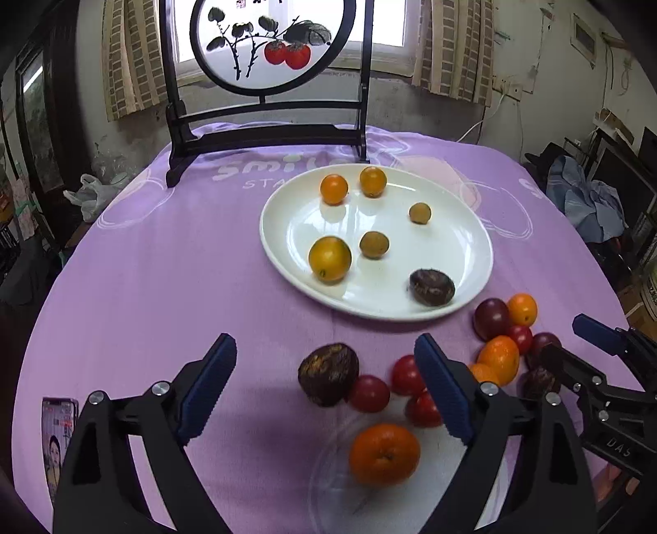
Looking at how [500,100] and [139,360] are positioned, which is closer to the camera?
[139,360]

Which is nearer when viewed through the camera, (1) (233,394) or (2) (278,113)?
(1) (233,394)

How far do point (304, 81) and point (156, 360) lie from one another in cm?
40.7

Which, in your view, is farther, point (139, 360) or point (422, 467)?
point (139, 360)

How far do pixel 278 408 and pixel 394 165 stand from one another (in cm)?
40.2

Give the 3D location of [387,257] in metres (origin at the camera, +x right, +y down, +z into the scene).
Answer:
(0.066, -0.014, 0.259)

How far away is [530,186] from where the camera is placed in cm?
39.0

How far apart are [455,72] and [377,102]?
36.6 centimetres

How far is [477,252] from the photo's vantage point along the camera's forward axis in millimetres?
245

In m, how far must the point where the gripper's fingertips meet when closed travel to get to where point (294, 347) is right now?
0.075

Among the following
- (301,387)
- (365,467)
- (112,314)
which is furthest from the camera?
(112,314)

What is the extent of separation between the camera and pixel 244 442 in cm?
14.4

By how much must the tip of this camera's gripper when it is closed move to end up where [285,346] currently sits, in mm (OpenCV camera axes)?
(-32, 26, 67)

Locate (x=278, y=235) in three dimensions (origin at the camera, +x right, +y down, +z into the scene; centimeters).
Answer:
(-4.8, -3.6, 25.7)

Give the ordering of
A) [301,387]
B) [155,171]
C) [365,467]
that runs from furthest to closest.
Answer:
[155,171] → [301,387] → [365,467]

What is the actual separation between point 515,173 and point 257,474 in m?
0.668

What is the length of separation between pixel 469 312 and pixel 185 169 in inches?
20.35

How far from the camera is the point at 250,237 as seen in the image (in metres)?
0.278

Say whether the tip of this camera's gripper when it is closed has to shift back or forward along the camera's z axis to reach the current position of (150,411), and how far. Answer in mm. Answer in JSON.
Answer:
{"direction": "back", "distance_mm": 75}

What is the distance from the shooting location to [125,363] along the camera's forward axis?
0.169 m

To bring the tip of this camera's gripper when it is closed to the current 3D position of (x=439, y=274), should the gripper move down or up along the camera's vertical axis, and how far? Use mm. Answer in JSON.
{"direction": "up", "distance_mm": 32}

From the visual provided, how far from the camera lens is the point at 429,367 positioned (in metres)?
0.096

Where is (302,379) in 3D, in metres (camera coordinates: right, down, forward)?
(-0.015, 0.075, 0.162)

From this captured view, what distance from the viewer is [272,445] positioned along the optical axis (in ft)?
0.474

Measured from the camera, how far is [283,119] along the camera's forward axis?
0.917 meters

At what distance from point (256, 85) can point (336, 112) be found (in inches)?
27.06

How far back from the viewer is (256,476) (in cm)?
12.7
